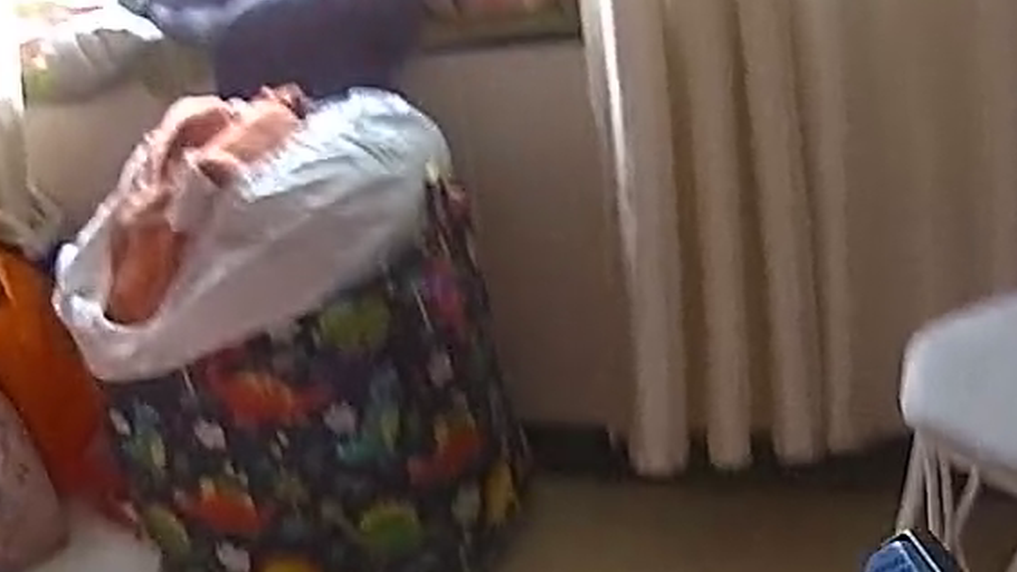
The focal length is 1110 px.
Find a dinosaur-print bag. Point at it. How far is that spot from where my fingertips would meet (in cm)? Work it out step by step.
Where the fingertips would meet: at (423, 540), depth ≈ 12.9 cm
Dinosaur-print bag: at (346, 453), depth ≈ 124.5 cm
Ahead = object depth - fingertip depth = 124.5 - 12.9 = 111.6 cm
Right of the fingertips ≈ -7.8 cm
Down from the fingertips ≈ 21.2 cm
Straight-line distance = √(ahead² + right² + down²) = √(111.6² + (-7.8)² + 21.2²) = 113.9 cm
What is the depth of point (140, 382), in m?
1.296
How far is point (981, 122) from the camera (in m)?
1.145
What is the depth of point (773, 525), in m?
1.388
